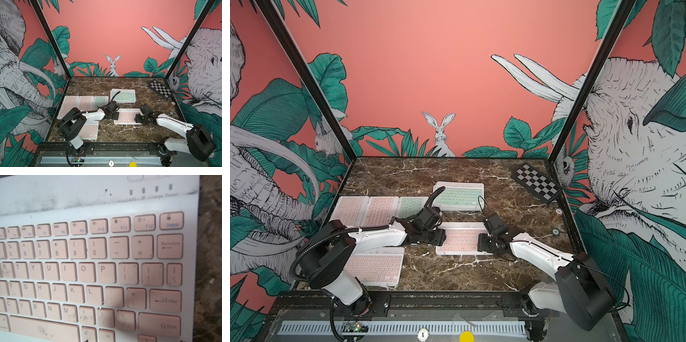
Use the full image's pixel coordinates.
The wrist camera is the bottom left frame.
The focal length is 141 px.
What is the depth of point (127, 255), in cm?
9.8
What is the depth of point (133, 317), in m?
0.104
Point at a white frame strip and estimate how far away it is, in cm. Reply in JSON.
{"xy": [62, 195], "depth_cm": 10.6}
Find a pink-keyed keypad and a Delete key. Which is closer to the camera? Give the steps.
Pink-keyed keypad: at (67, 273), depth: about 11.4 cm
Delete key: at (171, 220), depth: about 8.7 cm
Depths: 8.7 < 11.4
Closer to the camera: Delete key
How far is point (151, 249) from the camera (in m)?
0.093
